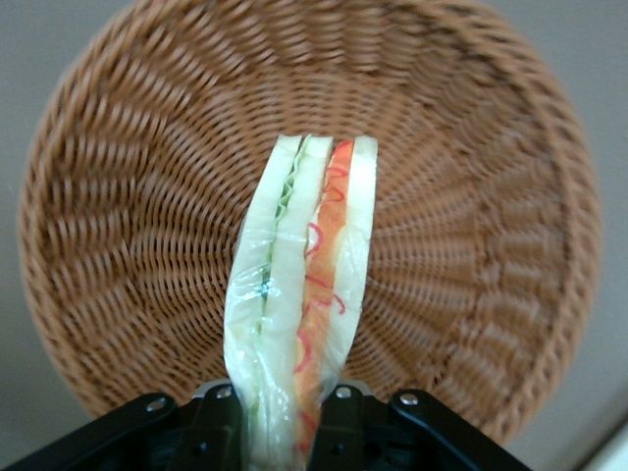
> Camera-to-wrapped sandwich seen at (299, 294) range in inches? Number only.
5.0
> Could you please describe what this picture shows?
A black gripper holds a plastic-wrapped white-bread sandwich with green and orange-red layers over a round brown wicker basket on a grey surface.
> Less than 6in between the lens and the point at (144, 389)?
Nope.
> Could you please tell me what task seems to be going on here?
The gripper seems to be placing a wrapped sandwich into a wicker basket or picking it up from there.
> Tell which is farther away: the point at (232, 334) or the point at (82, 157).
point at (82, 157)
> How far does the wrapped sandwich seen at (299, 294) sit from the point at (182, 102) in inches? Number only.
5.9
